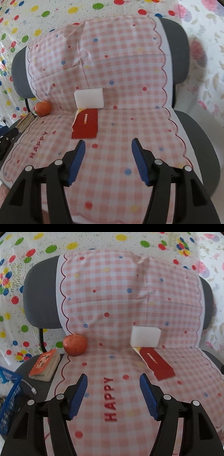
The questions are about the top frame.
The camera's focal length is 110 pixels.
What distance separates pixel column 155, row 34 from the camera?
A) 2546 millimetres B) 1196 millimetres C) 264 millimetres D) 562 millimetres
C
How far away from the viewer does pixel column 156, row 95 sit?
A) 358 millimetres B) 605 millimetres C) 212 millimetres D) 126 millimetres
A
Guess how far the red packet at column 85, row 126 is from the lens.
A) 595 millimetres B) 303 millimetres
B
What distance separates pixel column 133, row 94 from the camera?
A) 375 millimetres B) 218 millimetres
A
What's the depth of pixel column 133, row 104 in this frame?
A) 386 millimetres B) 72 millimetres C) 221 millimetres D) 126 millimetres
A
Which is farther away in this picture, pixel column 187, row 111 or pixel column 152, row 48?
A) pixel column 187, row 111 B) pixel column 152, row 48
A
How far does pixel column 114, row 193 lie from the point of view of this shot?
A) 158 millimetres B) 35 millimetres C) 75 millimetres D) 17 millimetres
A
